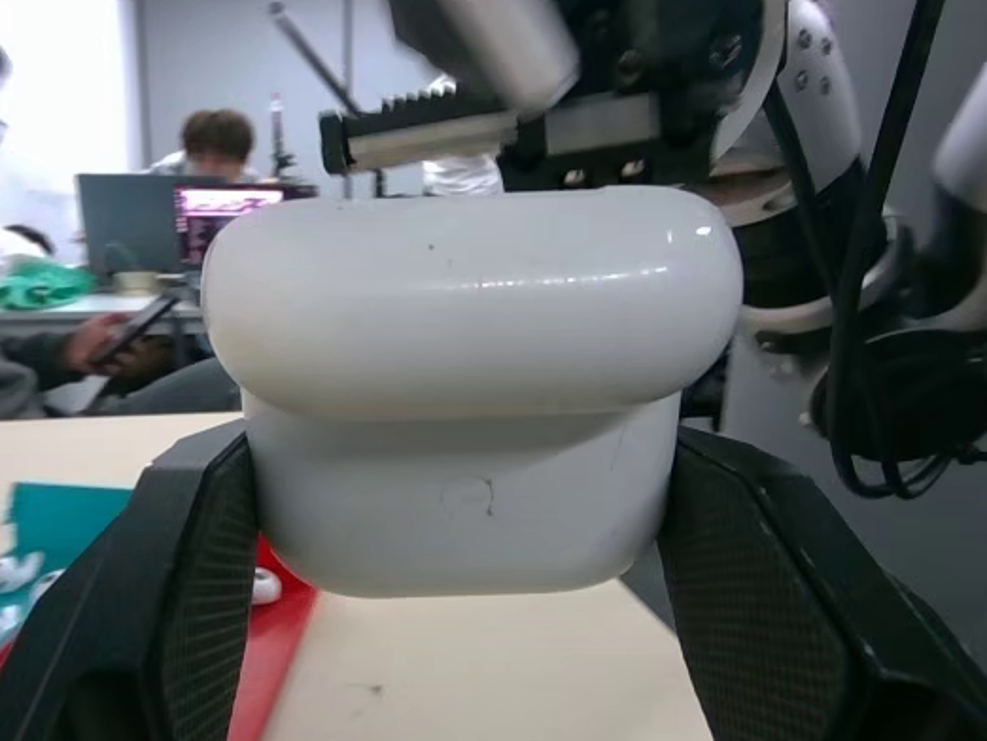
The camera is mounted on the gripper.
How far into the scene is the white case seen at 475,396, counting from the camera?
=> approx. 76 mm
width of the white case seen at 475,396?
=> approx. 49 mm
